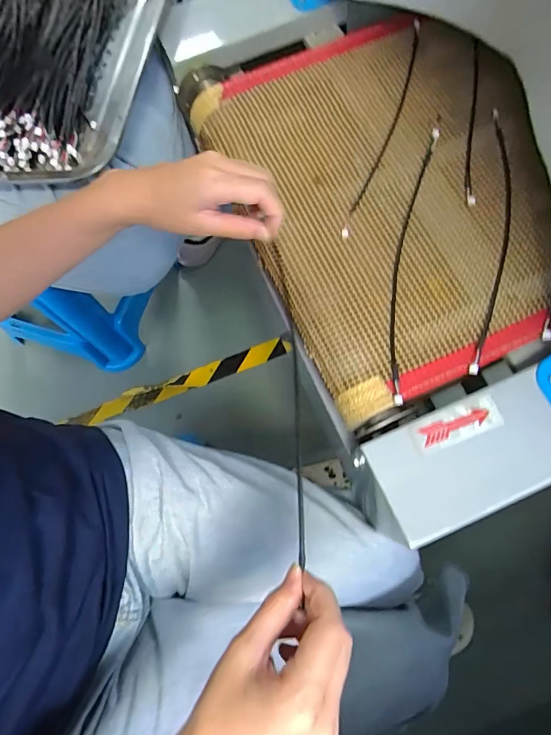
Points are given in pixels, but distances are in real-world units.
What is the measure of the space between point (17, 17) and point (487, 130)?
540mm

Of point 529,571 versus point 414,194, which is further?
point 529,571

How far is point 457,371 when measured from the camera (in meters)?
0.362

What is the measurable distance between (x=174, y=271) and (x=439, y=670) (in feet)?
3.037

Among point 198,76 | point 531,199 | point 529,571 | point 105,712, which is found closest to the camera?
point 105,712

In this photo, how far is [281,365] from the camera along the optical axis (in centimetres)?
99.7

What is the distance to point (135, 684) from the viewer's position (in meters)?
0.367

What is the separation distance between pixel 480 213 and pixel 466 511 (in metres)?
0.268

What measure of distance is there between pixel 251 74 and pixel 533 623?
3.428ft

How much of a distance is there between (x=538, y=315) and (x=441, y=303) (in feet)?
0.271

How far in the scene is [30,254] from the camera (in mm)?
333

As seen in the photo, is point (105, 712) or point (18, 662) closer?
point (18, 662)

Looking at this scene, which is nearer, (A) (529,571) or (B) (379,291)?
(B) (379,291)

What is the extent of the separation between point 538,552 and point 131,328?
3.237 feet

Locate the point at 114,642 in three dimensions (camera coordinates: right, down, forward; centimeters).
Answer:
(-13.8, 23.5, 36.6)

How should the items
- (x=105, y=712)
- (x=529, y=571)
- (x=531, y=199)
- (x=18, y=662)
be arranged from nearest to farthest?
(x=18, y=662)
(x=105, y=712)
(x=531, y=199)
(x=529, y=571)

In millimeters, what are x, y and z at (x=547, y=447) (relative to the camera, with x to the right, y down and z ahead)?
(210, 61, 330)

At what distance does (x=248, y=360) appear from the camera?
39.68 inches

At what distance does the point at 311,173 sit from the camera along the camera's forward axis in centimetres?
42.6

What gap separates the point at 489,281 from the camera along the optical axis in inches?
15.12

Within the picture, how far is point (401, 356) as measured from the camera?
1.219 feet

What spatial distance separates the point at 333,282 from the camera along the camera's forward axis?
0.394 metres

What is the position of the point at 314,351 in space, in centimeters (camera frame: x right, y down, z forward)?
(3.6, -1.4, 39.2)
